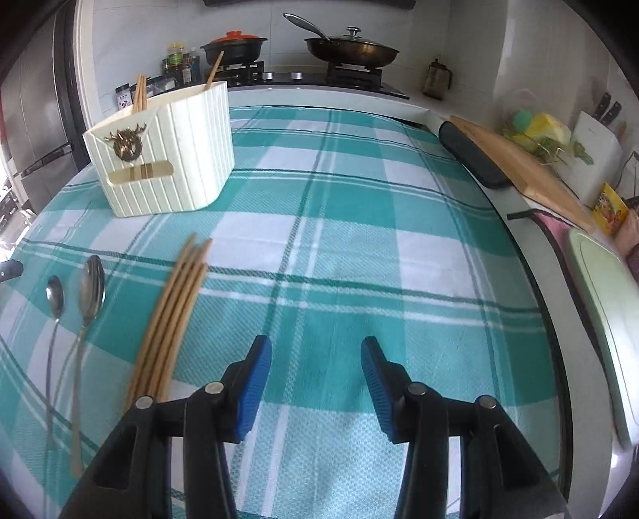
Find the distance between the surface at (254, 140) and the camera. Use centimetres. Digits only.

36.4

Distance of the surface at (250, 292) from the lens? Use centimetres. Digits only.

18.0

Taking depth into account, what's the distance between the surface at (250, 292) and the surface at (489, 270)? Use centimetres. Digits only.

23.4

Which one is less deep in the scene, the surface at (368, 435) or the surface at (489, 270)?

surface at (368, 435)

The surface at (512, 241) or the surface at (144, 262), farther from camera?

surface at (512, 241)

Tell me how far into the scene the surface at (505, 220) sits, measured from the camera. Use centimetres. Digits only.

24.2

